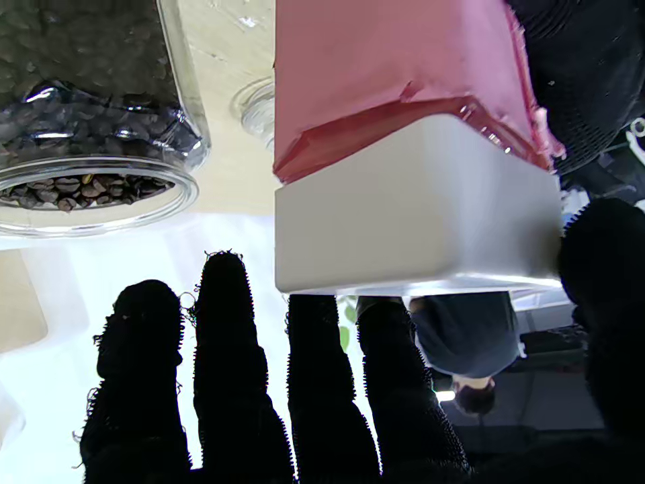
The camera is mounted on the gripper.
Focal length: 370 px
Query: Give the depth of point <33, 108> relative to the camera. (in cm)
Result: Maybe 12.7 cm.
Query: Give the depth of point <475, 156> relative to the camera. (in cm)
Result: Maybe 7.1 cm.
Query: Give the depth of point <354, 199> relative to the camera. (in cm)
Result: Maybe 8.0 cm.
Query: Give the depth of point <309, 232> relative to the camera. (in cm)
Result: Maybe 8.9 cm.
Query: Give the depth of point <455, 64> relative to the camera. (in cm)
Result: Maybe 7.2 cm.
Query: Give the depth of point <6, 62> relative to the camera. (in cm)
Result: Maybe 12.4 cm.
